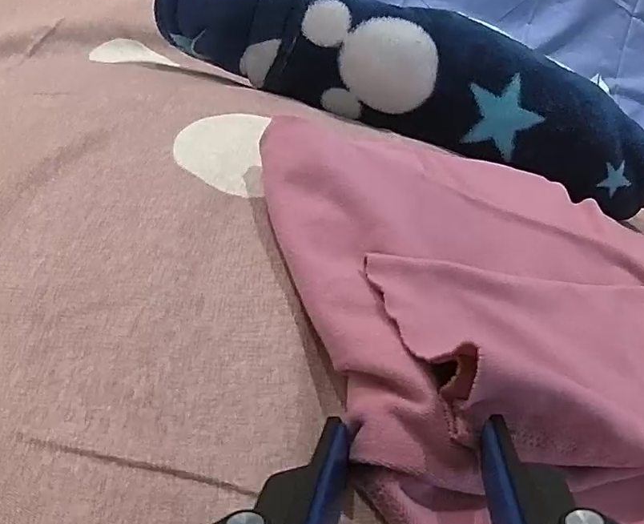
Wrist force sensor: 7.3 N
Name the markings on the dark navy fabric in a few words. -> Light blue stars and white round spots
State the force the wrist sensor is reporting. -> The wrist force sensor reads 7.3 N.
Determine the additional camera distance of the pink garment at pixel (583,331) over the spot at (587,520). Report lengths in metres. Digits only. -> 0.089
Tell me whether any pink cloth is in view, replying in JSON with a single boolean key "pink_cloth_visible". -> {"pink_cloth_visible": true}
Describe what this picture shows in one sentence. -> A gripper's two jaws are at a folded pink cloth lying on a pale pinkish-beige fabric with white spots, with a dark navy patterned fabric bundle behind it.
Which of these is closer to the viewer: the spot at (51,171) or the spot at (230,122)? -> spot at (51,171)
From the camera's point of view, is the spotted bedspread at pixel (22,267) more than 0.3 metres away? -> No
